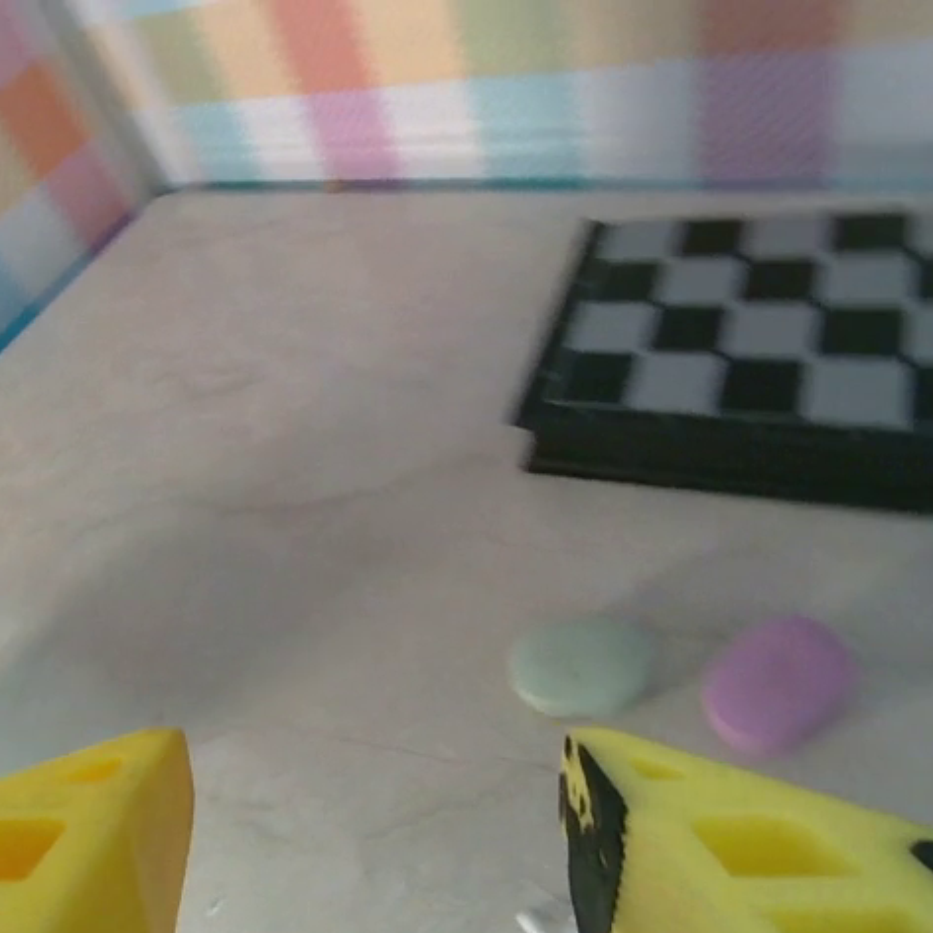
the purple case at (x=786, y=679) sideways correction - right 163mm
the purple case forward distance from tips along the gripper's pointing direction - 167mm
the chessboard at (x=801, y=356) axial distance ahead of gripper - 298mm
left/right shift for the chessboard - right 213mm
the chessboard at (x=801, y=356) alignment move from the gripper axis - right 213mm, down 41mm
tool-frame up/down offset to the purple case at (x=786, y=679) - down 131mm
